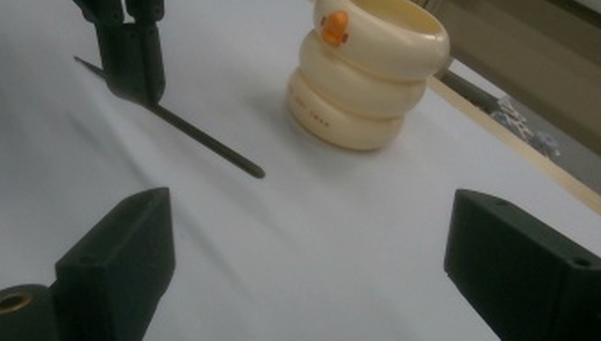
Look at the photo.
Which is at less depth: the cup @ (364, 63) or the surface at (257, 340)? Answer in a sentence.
The surface at (257, 340) is the nearer one.
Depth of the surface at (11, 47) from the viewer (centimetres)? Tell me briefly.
26.3 cm.
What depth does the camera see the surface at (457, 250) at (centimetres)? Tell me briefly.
10.2 cm, roughly.
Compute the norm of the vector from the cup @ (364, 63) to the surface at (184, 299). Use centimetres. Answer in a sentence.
It's about 18.2 cm.
